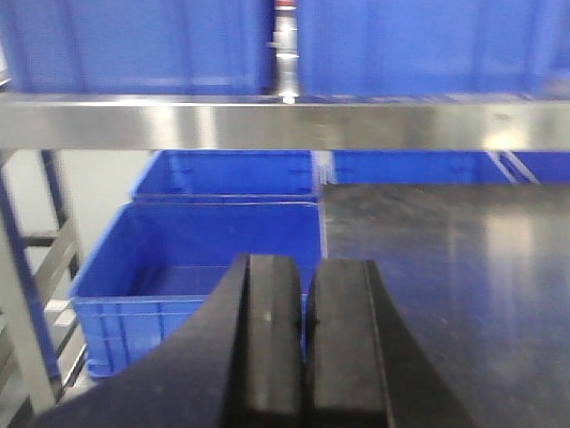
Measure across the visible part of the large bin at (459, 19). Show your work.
Actual size ≈ 31.6 cm
Edges: (297, 19), (558, 19)
Apparent size = 558 - 297 = 261 px
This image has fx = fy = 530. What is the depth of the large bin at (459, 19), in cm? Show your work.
Distance from the camera = focal length · actual size / apparent size = 530 · 31.6 / 261 = 64.2 cm
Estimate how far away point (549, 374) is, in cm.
38.6
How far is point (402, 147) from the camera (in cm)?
64.0
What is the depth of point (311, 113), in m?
0.627
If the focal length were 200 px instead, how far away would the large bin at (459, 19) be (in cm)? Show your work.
Distance from the camera = focal length · actual size / apparent size = 200 · 31.6 / 261 = 24.2 cm
